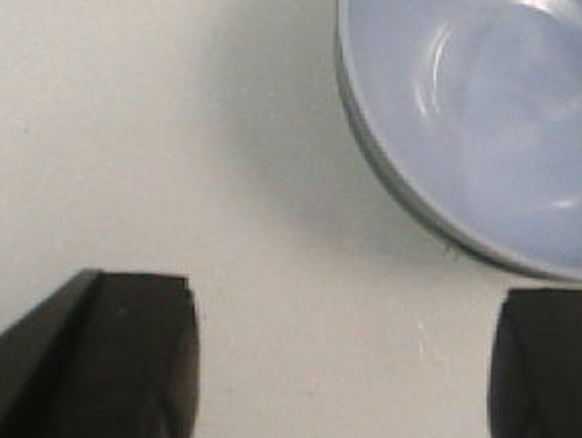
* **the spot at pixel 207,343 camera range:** 32.7 centimeters.
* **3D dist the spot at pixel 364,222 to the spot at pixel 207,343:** 6.3 centimeters.
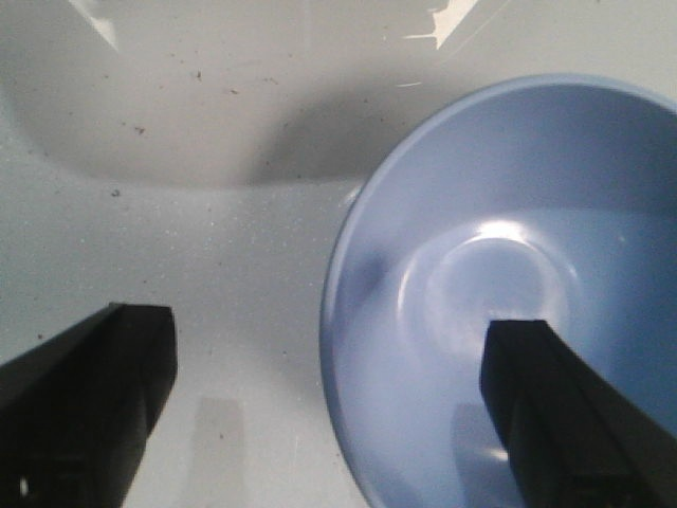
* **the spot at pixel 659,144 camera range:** 15.5 centimeters.
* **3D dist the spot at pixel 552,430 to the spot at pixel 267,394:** 12.1 centimeters.
